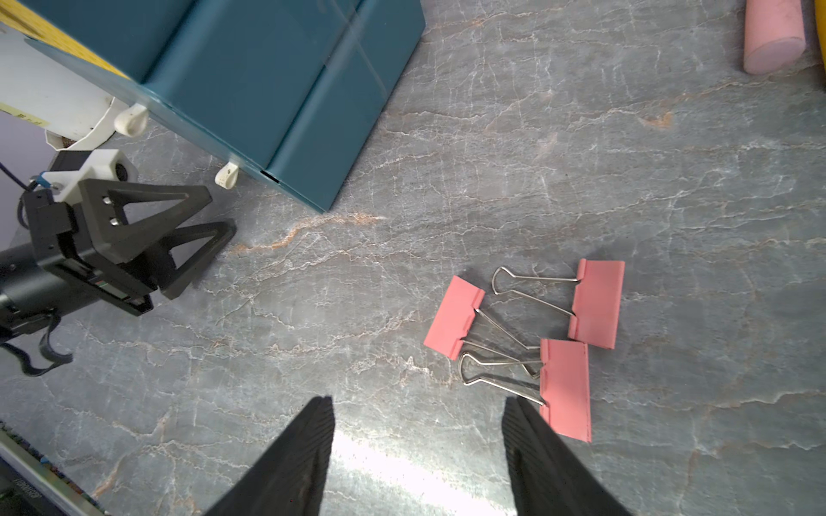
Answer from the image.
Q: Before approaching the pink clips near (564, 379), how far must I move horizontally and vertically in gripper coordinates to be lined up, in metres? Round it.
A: 0.09 metres to the right and 0.06 metres down
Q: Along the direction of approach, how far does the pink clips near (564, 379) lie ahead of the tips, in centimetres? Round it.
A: 6 centimetres
